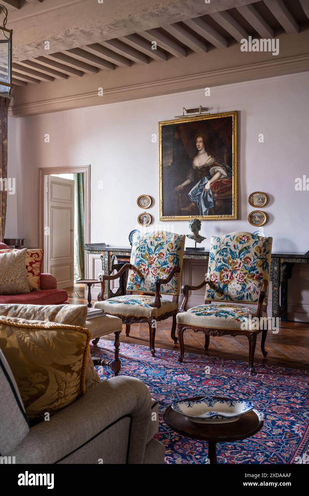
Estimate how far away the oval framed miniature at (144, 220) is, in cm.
641.4
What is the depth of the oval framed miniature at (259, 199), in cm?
555.5
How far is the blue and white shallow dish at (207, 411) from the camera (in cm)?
160.4
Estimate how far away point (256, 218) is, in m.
5.574
